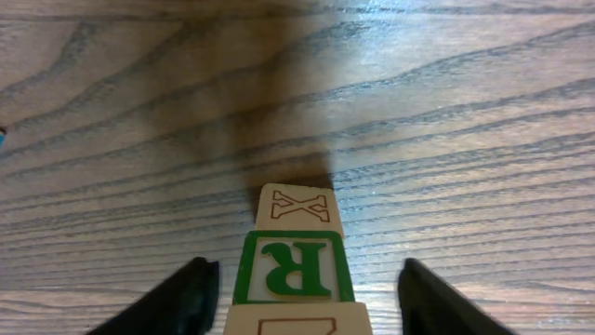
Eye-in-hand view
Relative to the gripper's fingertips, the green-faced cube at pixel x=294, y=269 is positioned 0.0 cm left, 1.1 cm up and 0.9 cm back.
